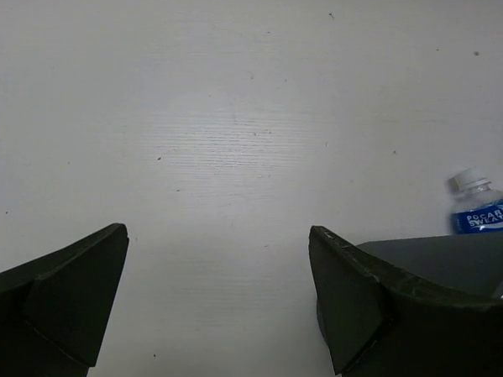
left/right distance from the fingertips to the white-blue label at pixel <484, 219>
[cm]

29.9 centimetres right.

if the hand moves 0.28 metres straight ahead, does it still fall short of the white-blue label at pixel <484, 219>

No.

